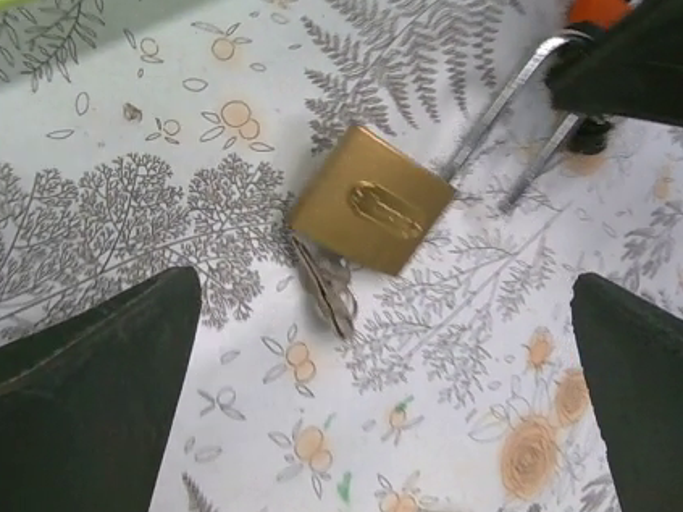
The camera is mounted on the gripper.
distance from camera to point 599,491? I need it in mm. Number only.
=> 352
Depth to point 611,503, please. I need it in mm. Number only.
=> 358
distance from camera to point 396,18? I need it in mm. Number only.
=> 268
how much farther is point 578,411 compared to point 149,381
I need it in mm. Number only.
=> 214
